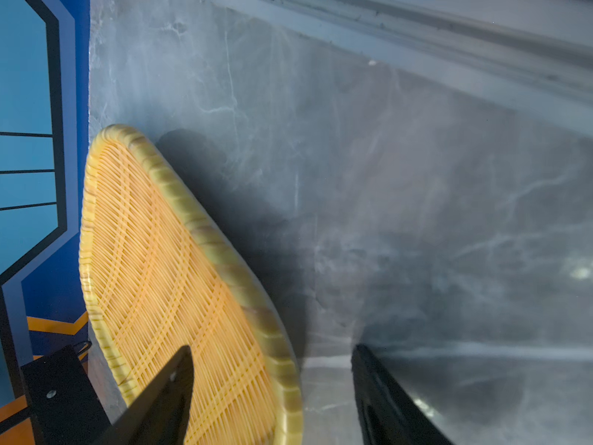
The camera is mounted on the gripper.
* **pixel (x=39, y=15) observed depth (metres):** 0.177
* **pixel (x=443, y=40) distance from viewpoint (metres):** 0.074
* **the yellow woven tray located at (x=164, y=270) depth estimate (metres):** 0.162
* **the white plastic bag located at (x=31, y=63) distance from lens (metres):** Not in the image.
